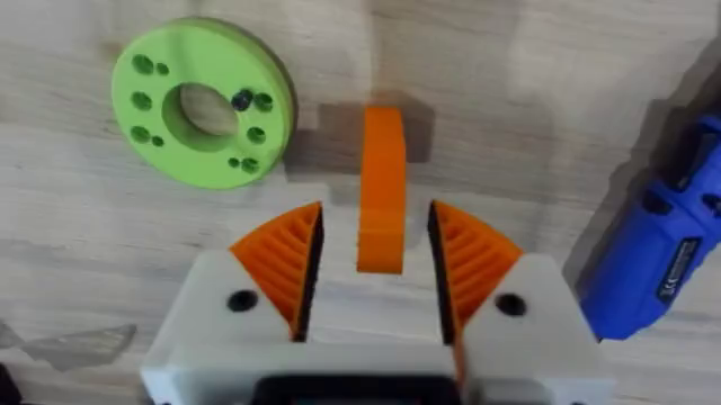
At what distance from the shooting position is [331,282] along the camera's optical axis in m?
0.303

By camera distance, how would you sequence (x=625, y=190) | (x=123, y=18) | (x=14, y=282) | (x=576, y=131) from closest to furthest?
(x=123, y=18)
(x=576, y=131)
(x=625, y=190)
(x=14, y=282)

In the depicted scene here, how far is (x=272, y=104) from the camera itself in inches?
8.37

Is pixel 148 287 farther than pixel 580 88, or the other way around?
pixel 148 287

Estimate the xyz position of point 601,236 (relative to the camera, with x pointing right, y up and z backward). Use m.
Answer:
(0.158, -0.027, -0.276)

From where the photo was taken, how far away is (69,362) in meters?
0.363

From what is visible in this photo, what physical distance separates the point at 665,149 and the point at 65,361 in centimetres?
48.7

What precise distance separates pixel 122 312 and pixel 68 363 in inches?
3.93

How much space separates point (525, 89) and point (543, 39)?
2.6 cm

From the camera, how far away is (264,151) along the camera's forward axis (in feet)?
0.723

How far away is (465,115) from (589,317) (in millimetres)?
164

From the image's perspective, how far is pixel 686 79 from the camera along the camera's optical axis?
0.216 meters

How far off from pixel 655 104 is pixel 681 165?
1.43 inches

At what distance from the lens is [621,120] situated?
0.753ft

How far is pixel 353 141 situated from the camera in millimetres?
238

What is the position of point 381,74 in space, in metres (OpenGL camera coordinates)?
(0.008, 0.064, -0.216)

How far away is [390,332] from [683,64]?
26.0cm

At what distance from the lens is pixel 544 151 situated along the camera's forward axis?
0.790 feet

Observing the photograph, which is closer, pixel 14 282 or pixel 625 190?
pixel 625 190

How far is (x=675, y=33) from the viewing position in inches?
8.01

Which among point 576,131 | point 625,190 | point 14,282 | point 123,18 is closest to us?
point 123,18

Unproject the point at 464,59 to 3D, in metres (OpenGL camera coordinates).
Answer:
(0.051, 0.071, -0.211)

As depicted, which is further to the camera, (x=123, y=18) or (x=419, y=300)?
(x=419, y=300)
